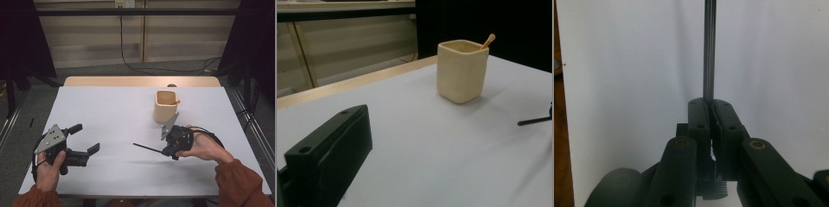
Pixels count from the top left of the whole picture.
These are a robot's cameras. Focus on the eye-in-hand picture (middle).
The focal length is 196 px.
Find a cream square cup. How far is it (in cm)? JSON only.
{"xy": [460, 73], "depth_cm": 36.9}
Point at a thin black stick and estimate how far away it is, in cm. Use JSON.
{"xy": [534, 121], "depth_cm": 36.6}
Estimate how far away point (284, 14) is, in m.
0.845
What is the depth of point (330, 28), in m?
1.338
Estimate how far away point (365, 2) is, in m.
1.333
